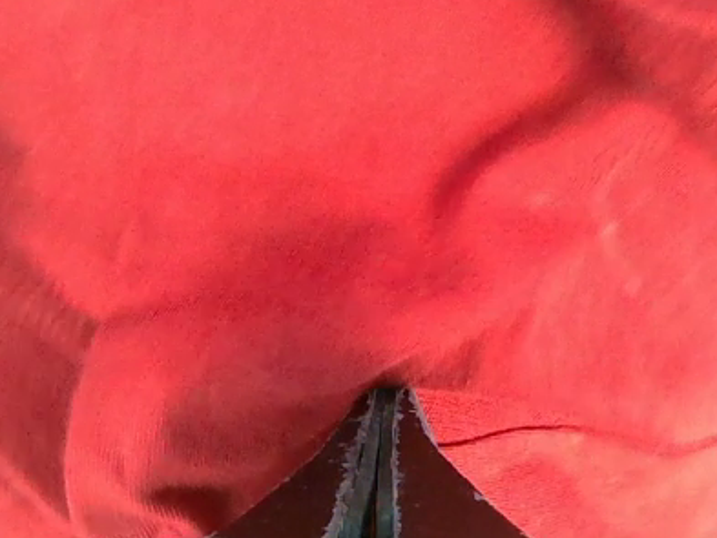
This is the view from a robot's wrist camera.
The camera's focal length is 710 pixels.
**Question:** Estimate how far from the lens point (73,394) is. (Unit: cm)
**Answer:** 13.9 centimeters

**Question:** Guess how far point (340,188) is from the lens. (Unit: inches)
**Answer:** 4.9 inches

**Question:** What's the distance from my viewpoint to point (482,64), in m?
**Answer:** 0.115 meters

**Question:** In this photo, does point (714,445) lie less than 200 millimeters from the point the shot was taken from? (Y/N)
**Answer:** Y

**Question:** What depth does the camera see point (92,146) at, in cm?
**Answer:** 11.9 centimeters

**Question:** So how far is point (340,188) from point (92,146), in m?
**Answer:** 0.040 meters

